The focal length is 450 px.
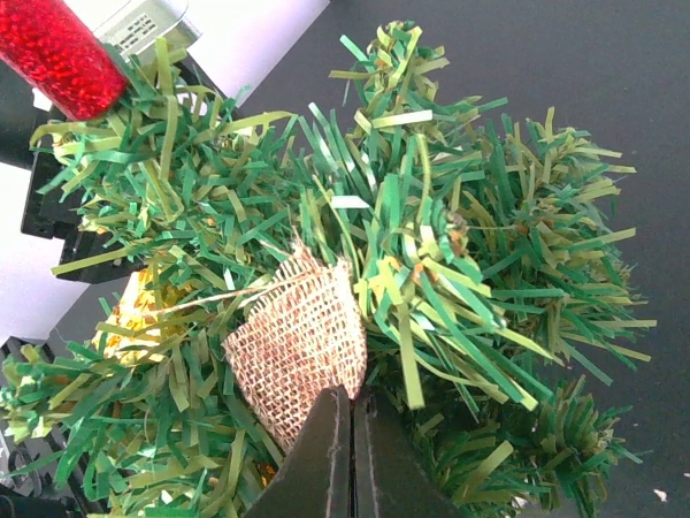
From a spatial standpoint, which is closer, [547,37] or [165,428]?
[165,428]

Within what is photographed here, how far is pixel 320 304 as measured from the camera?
87mm

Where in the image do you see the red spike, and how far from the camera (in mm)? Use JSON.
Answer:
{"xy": [44, 40], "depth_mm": 59}

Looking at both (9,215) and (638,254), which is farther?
(9,215)

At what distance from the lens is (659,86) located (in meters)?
0.371

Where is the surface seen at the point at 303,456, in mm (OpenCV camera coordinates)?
(-6, 28, 64)

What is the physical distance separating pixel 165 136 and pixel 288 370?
0.167 feet

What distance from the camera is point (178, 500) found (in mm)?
87

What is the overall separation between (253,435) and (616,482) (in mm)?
254

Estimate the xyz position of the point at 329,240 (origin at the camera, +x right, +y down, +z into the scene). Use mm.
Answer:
(-3, -4, 88)

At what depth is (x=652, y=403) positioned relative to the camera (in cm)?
26.7

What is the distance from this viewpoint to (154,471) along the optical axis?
86 millimetres

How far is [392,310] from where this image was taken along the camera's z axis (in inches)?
3.08

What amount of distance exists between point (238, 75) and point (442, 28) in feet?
1.045

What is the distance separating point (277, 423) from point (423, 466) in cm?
4.2

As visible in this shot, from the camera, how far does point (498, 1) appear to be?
51.5 centimetres

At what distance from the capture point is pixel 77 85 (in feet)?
0.213

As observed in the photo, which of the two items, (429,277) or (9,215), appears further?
(9,215)

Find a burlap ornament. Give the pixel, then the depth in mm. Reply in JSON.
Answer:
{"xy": [297, 341], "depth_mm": 91}
